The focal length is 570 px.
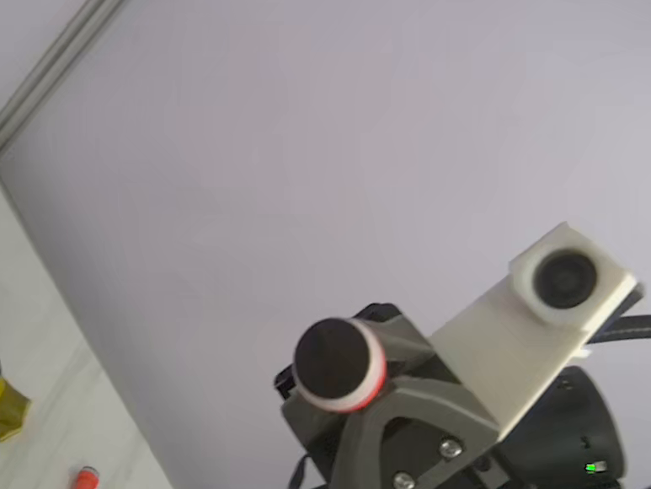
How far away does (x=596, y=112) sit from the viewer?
2.287ft

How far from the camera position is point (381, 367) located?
0.622 feet

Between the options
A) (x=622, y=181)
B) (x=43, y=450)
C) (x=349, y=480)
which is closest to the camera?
(x=349, y=480)

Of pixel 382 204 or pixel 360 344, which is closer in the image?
pixel 360 344

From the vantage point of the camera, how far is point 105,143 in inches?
32.63

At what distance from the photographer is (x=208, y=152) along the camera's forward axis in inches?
31.23

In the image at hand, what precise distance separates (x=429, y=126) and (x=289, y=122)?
171mm

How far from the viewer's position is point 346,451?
0.21 metres

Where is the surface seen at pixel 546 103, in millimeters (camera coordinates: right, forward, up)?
(226, 707, 137)

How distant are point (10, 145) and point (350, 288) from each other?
1.959 feet

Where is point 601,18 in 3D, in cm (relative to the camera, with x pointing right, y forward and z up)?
(26.9, 69.4, 21.0)

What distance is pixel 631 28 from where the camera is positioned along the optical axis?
27.09 inches

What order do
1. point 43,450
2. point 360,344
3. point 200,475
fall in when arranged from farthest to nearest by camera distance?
point 200,475 → point 43,450 → point 360,344

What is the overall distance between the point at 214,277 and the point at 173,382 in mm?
165

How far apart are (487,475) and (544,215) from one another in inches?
19.57

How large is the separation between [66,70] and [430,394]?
81.5 centimetres

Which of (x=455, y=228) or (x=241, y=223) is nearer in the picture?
(x=455, y=228)

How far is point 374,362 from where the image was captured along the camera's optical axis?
0.19m

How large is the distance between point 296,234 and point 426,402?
561 millimetres

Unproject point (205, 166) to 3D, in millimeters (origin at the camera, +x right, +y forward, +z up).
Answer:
(-172, 795, 101)

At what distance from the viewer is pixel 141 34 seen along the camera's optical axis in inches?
31.90

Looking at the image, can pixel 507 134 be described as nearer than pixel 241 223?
Yes

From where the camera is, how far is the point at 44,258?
860mm
